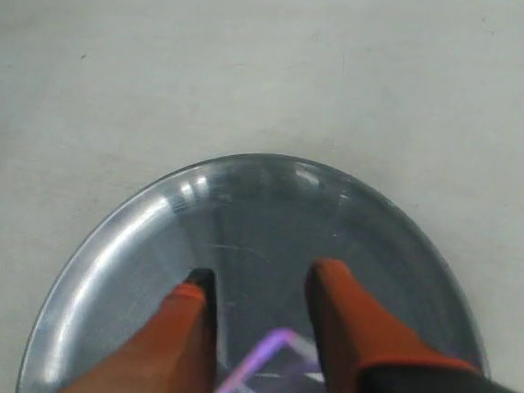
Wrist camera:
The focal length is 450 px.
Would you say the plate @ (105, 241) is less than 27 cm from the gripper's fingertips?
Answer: yes
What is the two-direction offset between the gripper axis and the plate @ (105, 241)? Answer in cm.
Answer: left by 10.2, down by 7.3
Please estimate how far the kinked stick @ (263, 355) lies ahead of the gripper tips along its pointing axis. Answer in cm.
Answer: 10.6
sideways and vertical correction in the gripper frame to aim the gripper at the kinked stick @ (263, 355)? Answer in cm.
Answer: right by 0.1, down by 11.6
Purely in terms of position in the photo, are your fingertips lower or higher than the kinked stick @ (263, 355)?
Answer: higher
